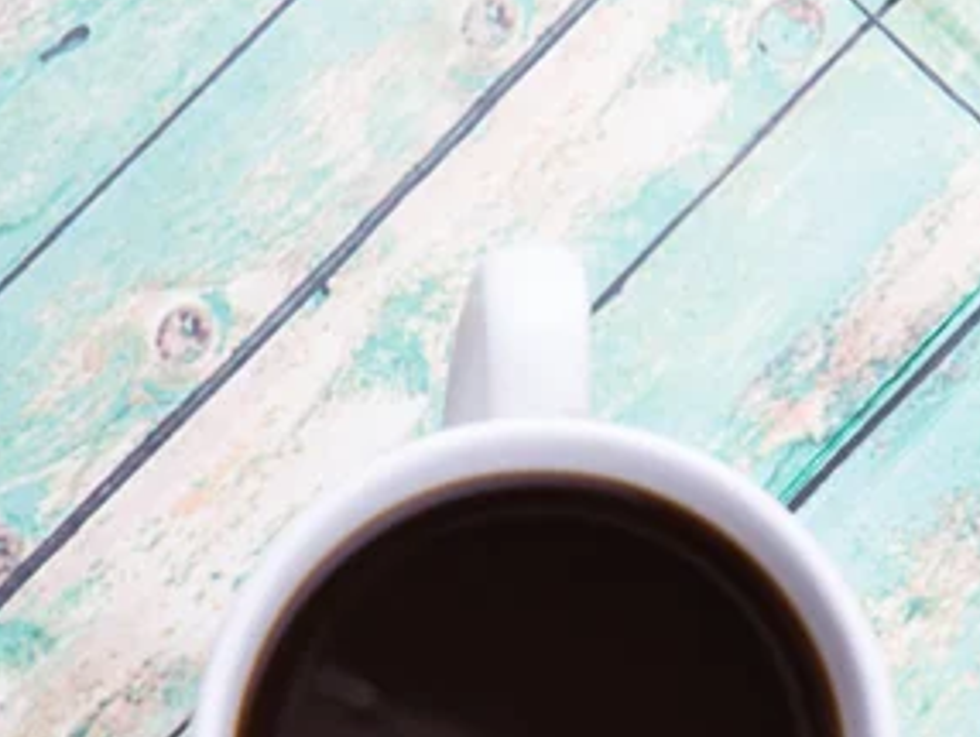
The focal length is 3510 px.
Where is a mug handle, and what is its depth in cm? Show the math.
Location: (522, 337)
Edges: (498, 416), (549, 248)
Span in the image = √((549 − 498)² + (416 − 248)²) = 176 px
True span ≈ 2.1 cm
Distance = focal length × true span ÷ span in the image = 3510 × 2.1 ÷ 176 = 41.9 cm
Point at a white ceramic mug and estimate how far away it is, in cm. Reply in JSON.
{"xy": [471, 454], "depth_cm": 42.1}
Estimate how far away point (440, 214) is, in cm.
52.7
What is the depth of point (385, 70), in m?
0.53
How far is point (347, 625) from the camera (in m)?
0.44
